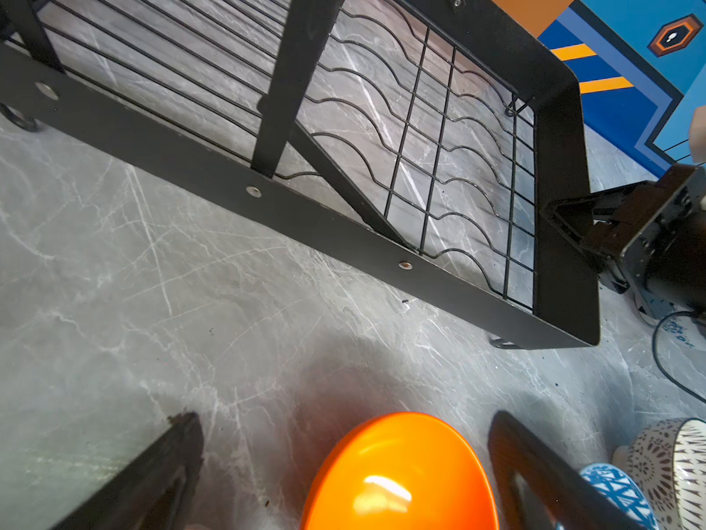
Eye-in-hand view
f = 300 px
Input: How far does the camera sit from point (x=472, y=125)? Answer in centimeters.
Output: 34 cm
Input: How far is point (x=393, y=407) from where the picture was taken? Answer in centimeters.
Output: 22 cm
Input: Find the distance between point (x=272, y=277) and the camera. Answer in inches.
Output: 8 in
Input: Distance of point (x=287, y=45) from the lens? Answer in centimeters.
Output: 9 cm
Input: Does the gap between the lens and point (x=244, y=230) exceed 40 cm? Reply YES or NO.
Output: NO
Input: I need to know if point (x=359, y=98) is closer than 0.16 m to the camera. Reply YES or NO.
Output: NO
